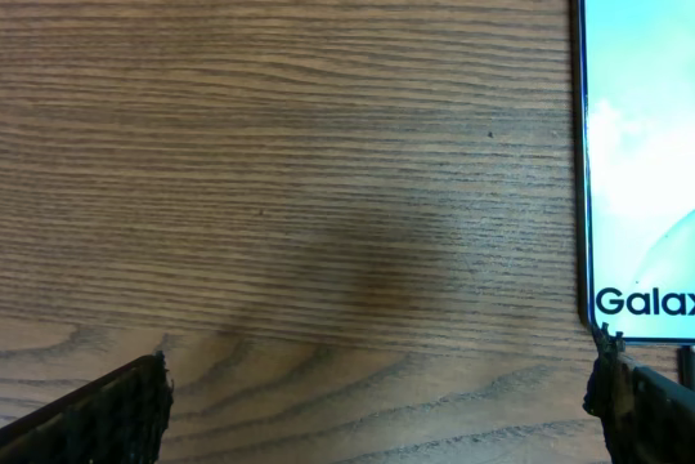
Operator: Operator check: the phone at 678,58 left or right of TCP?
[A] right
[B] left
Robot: A
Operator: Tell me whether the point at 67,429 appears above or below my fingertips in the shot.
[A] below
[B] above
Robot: A
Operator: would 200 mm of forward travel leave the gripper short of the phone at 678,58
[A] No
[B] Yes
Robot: A
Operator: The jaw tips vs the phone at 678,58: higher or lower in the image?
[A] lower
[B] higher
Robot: A
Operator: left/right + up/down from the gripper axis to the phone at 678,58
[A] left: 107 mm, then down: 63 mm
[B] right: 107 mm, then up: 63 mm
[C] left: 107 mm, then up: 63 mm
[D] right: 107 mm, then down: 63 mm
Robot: B
